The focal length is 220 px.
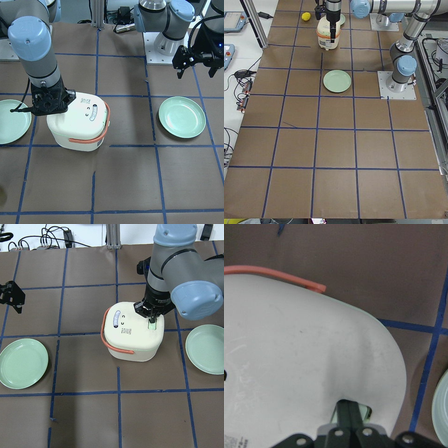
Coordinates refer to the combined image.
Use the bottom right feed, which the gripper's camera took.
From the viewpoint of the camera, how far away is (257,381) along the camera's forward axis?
0.480ft

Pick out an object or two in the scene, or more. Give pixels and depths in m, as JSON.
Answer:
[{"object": "button", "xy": [368, 412], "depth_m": 0.153}, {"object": "lid", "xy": [288, 363], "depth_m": 0.144}]

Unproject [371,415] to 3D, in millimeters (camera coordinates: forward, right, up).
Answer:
(153, 25, -56)

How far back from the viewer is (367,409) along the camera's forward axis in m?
0.152

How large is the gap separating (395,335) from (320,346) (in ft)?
0.696

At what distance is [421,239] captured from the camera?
302 mm

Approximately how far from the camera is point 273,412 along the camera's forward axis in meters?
0.150

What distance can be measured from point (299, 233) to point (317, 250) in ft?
0.112

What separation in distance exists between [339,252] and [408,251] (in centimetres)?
9.8

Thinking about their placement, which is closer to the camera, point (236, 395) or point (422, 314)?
point (236, 395)

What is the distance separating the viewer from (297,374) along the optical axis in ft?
0.476

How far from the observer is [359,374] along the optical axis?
0.480ft

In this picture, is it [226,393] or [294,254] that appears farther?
[294,254]

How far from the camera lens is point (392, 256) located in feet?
1.007

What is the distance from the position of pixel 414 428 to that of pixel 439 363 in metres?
0.116

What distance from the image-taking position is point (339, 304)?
0.156m

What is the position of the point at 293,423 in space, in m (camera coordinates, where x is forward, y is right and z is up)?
(0.152, -0.030, -0.061)
